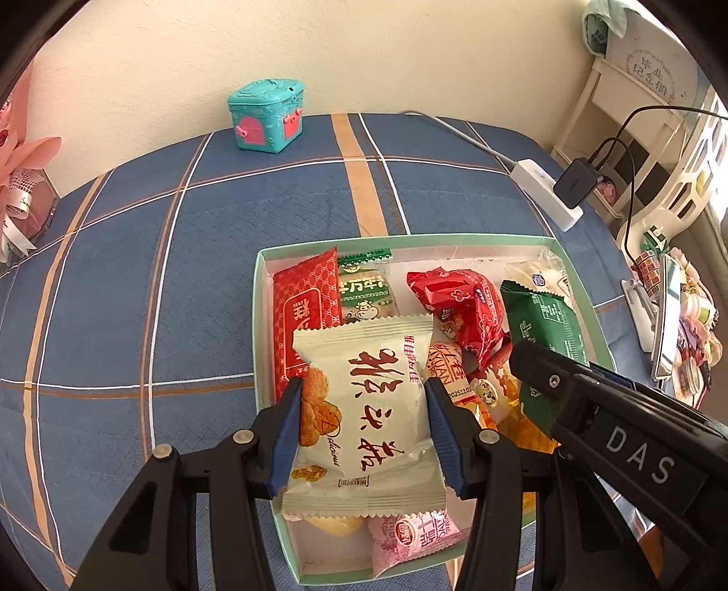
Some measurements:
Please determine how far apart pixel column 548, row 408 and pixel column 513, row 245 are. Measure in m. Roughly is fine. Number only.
0.19

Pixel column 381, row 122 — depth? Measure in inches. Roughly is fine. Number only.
14

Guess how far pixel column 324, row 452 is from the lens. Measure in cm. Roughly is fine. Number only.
9

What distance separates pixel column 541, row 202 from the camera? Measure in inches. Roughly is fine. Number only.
12

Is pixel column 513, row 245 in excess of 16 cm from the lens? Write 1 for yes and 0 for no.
1

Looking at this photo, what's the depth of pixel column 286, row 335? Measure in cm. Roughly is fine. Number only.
18

